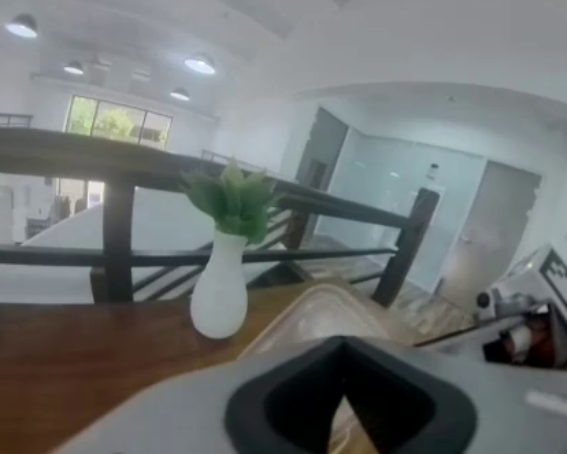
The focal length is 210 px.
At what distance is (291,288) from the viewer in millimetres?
623

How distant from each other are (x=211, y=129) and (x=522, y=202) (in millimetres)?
8181

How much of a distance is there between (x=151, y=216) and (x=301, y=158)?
2.66 metres

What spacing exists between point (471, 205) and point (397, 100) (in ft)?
8.35

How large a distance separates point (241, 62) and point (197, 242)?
5.06 metres

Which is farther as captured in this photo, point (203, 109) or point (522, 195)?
point (203, 109)

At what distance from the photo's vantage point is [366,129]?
4.00 m

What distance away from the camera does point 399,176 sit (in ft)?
11.20

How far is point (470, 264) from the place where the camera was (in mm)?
2340

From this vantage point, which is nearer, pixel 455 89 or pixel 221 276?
pixel 221 276

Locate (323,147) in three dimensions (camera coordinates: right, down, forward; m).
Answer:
(0.743, -1.562, 3.852)

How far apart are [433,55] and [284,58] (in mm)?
2797

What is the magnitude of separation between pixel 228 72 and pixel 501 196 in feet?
22.52

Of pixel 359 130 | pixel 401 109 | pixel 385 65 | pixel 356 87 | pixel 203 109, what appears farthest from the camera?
pixel 203 109

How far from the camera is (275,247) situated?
281.1cm

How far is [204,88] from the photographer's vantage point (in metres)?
5.58

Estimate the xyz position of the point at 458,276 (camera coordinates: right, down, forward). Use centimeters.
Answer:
(272.0, 79.0, 247.4)

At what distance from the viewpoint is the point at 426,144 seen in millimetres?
2990

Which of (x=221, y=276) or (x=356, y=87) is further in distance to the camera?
(x=356, y=87)

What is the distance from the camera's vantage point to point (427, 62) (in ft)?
4.18

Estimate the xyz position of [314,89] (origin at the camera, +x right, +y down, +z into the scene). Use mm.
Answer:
(337, -1850, 2497)

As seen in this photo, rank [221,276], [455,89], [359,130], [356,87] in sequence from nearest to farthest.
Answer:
[221,276] < [455,89] < [356,87] < [359,130]

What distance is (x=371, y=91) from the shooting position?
1942mm
